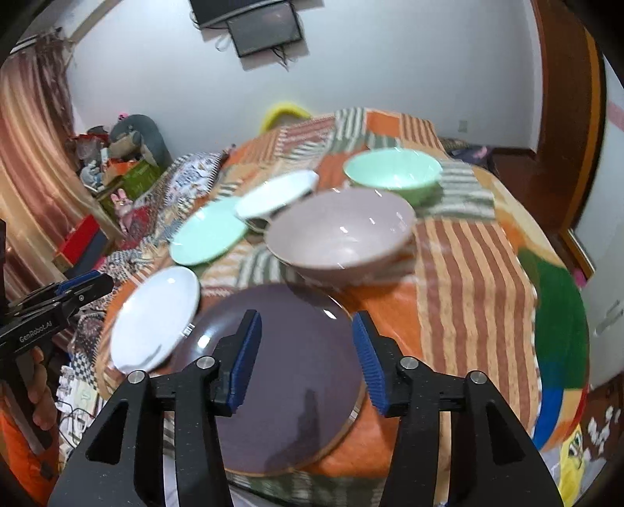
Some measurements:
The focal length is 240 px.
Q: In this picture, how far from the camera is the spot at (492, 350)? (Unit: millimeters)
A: 154 millimeters
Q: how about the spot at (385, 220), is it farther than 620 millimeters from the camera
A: no
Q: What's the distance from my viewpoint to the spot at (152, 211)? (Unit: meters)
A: 0.815 meters
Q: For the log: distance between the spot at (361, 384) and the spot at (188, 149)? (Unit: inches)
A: 72.4 inches
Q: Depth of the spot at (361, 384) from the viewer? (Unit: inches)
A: 6.2 inches
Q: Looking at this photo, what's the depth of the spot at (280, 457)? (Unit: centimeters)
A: 13.6 centimeters
